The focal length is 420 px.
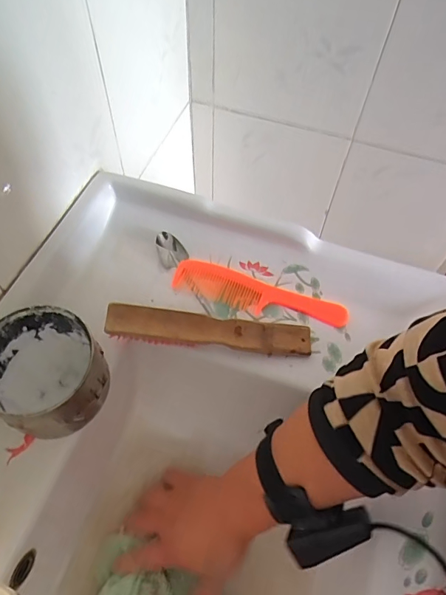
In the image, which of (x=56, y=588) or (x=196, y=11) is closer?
(x=56, y=588)

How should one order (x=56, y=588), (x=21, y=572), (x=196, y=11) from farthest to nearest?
(x=196, y=11)
(x=56, y=588)
(x=21, y=572)

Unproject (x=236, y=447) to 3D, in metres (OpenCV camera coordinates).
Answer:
(0.015, 0.168, 0.471)

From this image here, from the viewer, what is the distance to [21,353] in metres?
0.41

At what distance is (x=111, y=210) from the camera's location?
50.8 cm

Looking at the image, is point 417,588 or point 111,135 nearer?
point 417,588

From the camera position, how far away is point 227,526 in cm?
35.9

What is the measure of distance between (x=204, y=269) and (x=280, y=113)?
1.132 feet

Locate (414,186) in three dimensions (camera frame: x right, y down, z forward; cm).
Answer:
(34.5, -20.0, 75.8)

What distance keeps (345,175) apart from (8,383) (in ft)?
2.10

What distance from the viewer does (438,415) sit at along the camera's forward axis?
24.8 centimetres

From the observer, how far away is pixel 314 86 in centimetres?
60.3

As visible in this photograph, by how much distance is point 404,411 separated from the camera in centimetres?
26.8

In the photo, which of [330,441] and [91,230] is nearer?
[330,441]

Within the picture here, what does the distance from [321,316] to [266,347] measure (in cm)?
8.1

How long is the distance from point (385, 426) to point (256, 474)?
12.2 cm

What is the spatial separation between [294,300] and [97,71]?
0.32 metres

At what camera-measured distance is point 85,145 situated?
478mm

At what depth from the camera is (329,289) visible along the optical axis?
48.2 centimetres

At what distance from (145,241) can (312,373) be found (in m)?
0.25

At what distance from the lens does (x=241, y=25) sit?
0.54 metres

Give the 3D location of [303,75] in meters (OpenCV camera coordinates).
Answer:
(0.110, -0.305, 0.579)

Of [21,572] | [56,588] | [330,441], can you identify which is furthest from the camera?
[56,588]
